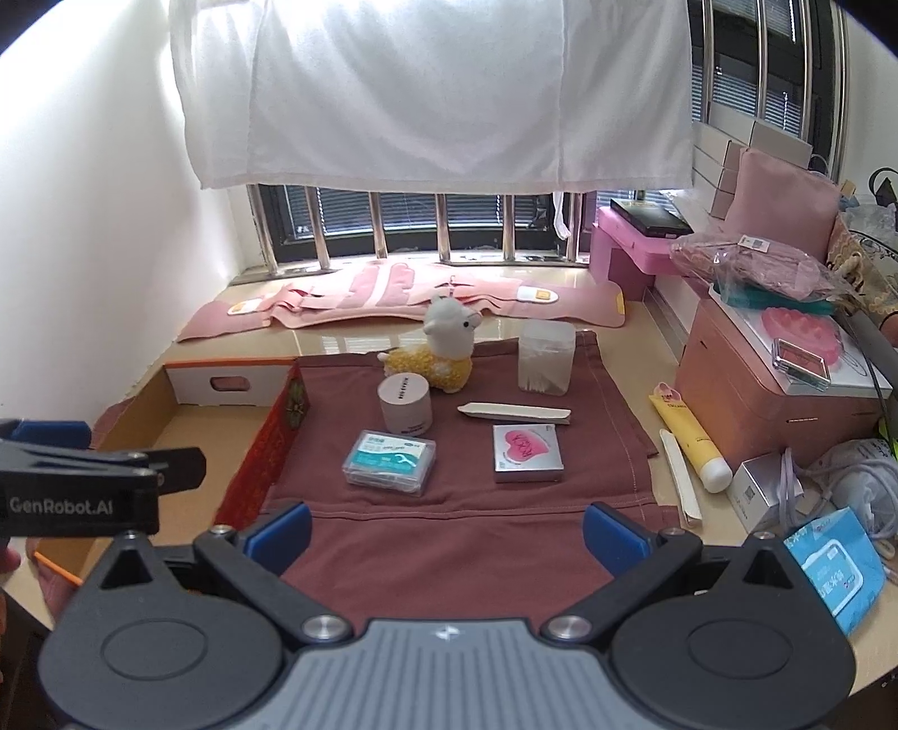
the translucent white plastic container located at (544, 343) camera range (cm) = 46
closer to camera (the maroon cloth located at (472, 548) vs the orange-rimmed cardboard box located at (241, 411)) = maroon cloth
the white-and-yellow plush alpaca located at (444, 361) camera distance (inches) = 19
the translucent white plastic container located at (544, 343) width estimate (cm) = 6
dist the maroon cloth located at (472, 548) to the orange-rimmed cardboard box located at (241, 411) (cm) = 35
